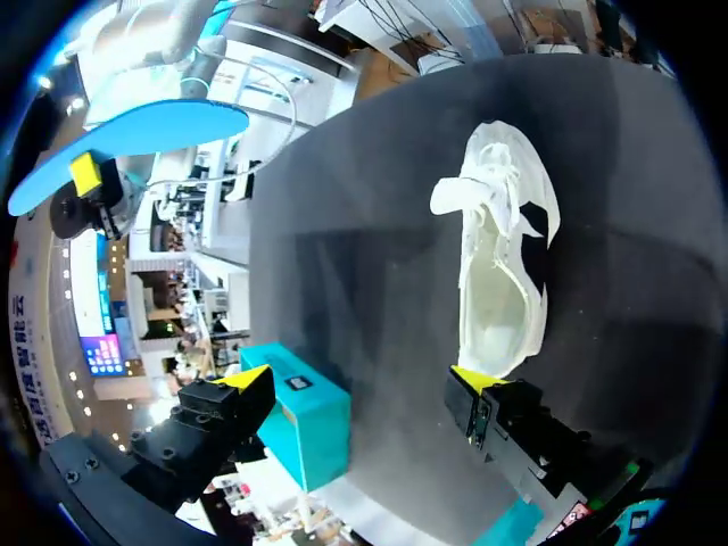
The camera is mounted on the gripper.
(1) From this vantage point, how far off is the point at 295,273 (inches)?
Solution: 24.6 inches
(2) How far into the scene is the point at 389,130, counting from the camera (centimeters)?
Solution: 37.8 centimeters
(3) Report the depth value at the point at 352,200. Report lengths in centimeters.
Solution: 45.8 centimeters
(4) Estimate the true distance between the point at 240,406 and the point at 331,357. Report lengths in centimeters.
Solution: 47.4 centimeters
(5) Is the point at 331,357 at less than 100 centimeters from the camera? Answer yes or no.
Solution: yes
